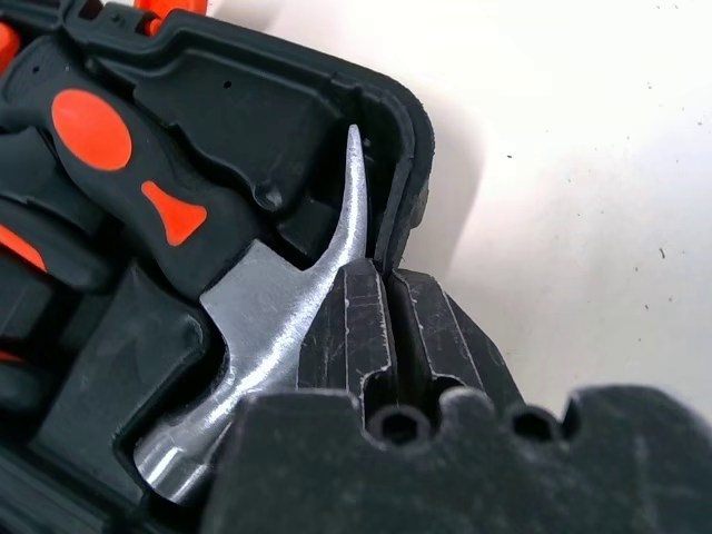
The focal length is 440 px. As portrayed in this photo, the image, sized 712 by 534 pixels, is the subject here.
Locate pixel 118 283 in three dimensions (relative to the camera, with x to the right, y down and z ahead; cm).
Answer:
(-6.8, 0.5, 12.9)

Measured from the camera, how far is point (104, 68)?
14.6 cm

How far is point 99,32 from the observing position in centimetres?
14.3

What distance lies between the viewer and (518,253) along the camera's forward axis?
12.2 centimetres

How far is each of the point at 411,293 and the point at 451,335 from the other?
0.023 metres

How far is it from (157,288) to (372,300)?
2.68 inches

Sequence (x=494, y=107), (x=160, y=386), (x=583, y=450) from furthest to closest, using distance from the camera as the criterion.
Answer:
(x=494, y=107), (x=160, y=386), (x=583, y=450)

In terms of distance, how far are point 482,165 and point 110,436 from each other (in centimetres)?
12.6

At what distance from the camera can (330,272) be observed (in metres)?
0.115

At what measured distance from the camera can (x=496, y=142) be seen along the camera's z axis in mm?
131

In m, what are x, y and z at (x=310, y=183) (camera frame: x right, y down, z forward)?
(-0.011, -0.023, 0.124)

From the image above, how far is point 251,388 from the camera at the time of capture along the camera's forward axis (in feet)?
0.356

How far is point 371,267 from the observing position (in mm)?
107

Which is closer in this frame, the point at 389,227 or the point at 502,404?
the point at 502,404

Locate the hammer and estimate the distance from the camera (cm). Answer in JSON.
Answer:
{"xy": [278, 300], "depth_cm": 11.5}

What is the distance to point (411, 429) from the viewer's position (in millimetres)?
63

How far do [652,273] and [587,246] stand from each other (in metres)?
0.017

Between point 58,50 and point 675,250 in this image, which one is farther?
point 58,50
